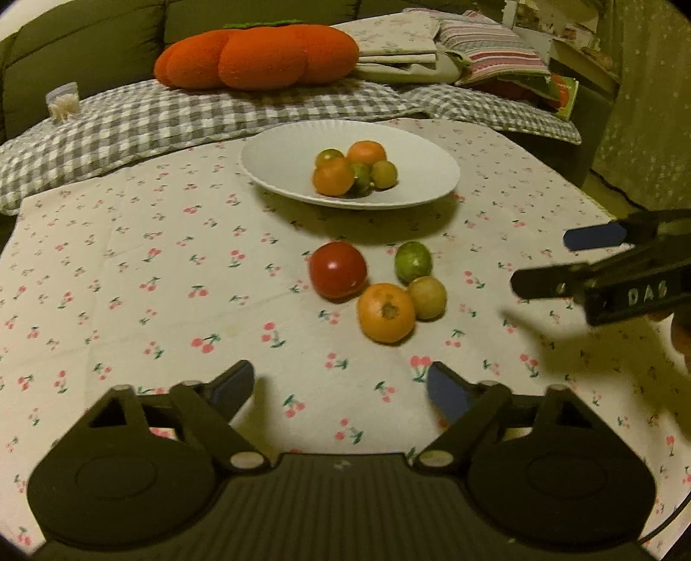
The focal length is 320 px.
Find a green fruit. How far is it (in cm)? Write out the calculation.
Pixel: (413, 261)
Edge pixels: (394, 269), (430, 253)
Size in the image = sqrt((430 - 394)^2 + (269 - 253)^2) = 39 px
True size: about 2.7 cm
Depth = focal length * true size / size in the image = 320 * 2.7 / 39 = 22.2 cm
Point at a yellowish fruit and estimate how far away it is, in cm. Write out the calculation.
Pixel: (426, 297)
Edge pixels: (421, 277), (436, 319)
Size in the image = sqrt((436 - 421)^2 + (319 - 277)^2) = 45 px
True size: about 2.8 cm
Depth = focal length * true size / size in the image = 320 * 2.8 / 45 = 19.9 cm
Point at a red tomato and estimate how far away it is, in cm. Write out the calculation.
Pixel: (338, 270)
Edge pixels: (323, 245), (352, 297)
Size in the image = sqrt((352 - 323)^2 + (297 - 245)^2) = 60 px
True size: about 3.7 cm
Depth = focal length * true size / size in the image = 320 * 3.7 / 60 = 19.7 cm
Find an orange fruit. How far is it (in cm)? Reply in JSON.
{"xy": [385, 312], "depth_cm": 17.4}
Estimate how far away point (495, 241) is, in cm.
26.6
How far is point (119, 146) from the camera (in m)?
0.325
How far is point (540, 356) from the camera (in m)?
0.182
